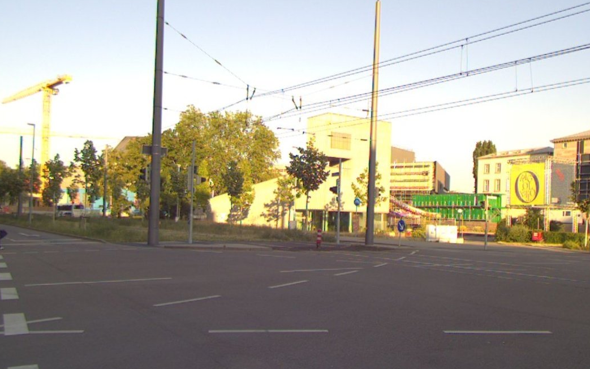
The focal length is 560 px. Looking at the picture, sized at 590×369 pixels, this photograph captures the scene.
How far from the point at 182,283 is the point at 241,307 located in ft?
9.37

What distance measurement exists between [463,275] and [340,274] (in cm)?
306

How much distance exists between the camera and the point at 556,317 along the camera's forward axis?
813cm

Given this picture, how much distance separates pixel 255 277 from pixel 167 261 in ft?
13.6

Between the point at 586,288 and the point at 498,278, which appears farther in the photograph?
the point at 498,278

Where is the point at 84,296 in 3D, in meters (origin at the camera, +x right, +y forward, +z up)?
(-3.39, 8.91, -1.74)

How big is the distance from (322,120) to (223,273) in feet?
176

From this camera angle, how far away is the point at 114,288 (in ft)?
32.8

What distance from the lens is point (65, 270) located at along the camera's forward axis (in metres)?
12.8

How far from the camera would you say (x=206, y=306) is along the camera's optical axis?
8.44 metres

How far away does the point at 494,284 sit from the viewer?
11918 millimetres

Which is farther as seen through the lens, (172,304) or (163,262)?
(163,262)

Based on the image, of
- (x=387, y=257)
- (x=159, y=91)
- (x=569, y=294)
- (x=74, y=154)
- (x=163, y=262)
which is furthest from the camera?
(x=74, y=154)

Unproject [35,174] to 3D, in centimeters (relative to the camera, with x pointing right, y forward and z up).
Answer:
(-2539, 5466, 91)

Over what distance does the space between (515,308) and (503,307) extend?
0.19 metres

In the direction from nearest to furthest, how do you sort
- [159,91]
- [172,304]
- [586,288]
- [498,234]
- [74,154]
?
[172,304] → [586,288] → [159,91] → [74,154] → [498,234]

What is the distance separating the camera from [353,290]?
34.4 feet

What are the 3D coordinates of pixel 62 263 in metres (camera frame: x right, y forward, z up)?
(-5.96, 14.21, -1.95)

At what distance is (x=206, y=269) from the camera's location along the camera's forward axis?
44.2 ft

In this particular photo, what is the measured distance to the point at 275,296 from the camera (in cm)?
957

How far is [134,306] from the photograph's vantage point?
826cm

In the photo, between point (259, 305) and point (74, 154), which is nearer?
point (259, 305)

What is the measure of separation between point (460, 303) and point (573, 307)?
75.5 inches
